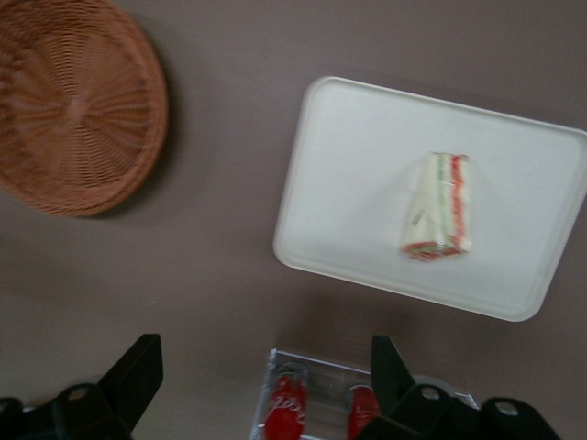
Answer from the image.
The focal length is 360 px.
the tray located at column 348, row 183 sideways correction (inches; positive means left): -3.4
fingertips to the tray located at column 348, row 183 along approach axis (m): 0.337
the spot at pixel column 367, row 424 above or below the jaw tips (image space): below
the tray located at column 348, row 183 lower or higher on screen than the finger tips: higher
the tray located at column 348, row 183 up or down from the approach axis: up
